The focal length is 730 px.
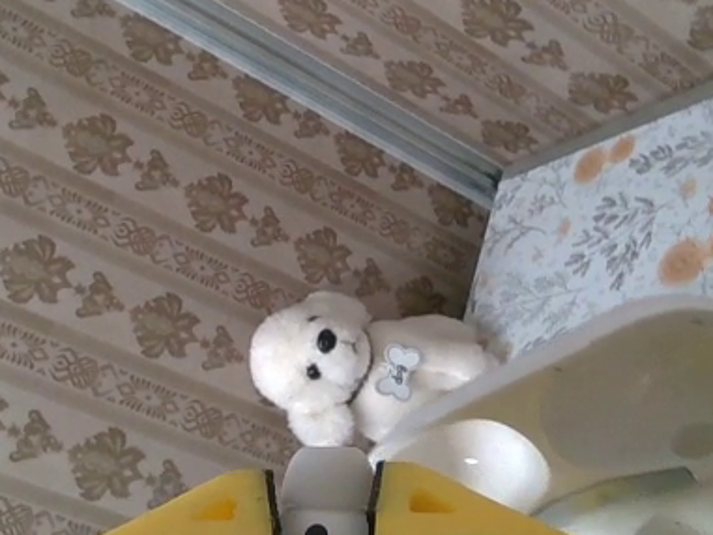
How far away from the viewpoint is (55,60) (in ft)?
2.336

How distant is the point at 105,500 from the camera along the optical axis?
0.678 metres

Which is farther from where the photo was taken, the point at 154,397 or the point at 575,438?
the point at 154,397

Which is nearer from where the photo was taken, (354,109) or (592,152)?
(592,152)

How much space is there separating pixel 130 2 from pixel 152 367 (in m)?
0.385

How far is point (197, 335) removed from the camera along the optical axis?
2.435 feet

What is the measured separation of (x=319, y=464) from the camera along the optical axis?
9.2 cm

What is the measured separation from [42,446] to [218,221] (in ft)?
0.912

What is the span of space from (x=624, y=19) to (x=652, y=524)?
622 millimetres

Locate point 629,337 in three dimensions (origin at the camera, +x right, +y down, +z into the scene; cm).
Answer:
(3.2, 0.8, 8.9)

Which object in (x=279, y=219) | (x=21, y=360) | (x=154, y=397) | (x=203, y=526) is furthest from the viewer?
(x=279, y=219)

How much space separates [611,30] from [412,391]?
14.58 inches

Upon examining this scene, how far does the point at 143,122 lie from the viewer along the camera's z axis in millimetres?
746

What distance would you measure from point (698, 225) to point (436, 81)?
0.328m

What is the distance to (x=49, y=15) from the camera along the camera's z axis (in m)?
0.715

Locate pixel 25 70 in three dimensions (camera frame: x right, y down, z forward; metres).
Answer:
(-0.330, -0.196, 0.697)

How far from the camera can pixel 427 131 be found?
2.897ft

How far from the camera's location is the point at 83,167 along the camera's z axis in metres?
0.711

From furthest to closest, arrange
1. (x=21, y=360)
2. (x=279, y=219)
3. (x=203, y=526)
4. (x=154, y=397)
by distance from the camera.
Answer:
1. (x=279, y=219)
2. (x=154, y=397)
3. (x=21, y=360)
4. (x=203, y=526)

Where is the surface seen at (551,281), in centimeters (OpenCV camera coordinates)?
(18.4, 1.3, 71.1)

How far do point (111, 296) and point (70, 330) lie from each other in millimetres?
50

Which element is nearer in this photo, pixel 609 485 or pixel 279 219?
pixel 609 485

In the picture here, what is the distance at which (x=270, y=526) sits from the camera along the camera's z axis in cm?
7.7
